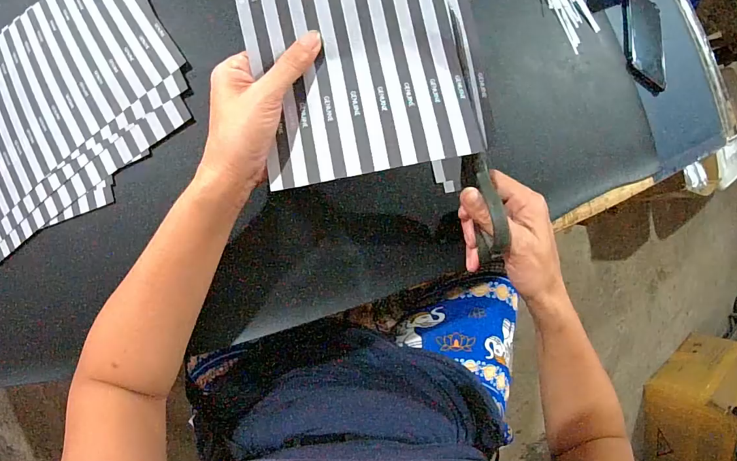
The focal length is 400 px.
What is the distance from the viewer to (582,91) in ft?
1.372

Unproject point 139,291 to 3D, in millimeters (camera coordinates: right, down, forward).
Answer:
(-164, 48, 254)

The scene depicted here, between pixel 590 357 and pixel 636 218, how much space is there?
146.0 centimetres

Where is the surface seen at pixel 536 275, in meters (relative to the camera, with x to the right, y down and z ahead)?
(0.126, 0.035, 0.282)

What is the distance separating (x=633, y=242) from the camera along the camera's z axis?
1.397 meters

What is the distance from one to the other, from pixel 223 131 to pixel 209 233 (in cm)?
7.2

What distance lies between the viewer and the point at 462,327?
1.598 ft

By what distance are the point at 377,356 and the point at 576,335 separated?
218mm

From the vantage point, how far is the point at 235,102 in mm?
251

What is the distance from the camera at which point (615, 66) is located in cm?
42.9

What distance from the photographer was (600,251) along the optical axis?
1355 mm

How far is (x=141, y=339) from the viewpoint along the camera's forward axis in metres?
0.253

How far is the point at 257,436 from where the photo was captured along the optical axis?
32.9 centimetres

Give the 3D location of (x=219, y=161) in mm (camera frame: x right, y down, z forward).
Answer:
(-98, -45, 250)

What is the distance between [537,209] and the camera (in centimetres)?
29.0

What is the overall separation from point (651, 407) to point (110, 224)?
81.03 inches

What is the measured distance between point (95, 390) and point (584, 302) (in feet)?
4.957

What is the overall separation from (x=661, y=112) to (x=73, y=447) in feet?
2.436
